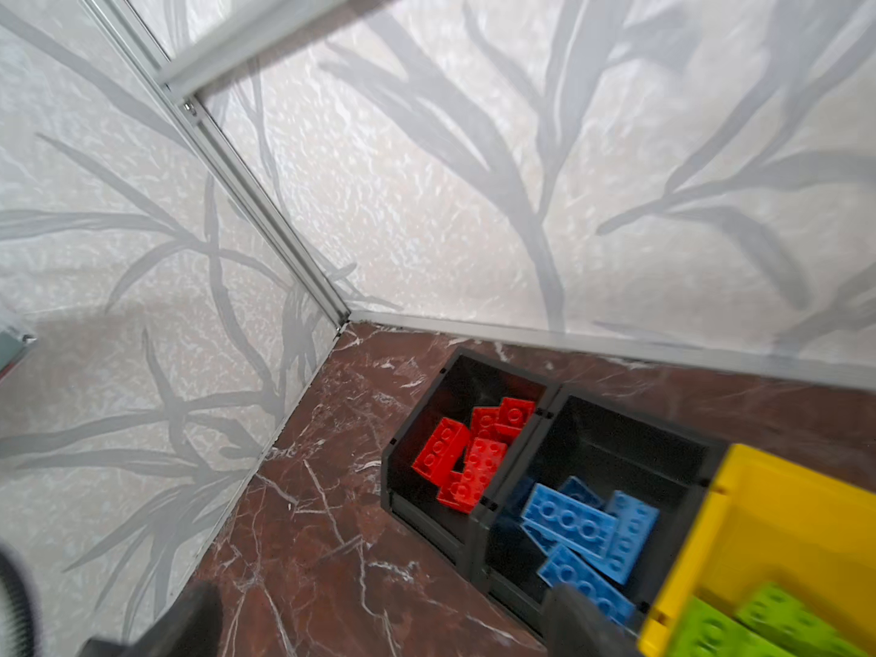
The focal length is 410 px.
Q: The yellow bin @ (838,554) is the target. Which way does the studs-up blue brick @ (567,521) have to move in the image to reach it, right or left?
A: right
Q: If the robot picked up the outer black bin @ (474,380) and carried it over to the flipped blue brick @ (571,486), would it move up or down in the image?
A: down
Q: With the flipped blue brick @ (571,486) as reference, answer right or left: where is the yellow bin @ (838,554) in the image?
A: right
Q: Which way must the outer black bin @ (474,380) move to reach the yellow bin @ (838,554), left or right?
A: right
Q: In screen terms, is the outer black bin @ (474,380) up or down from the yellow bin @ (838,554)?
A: up
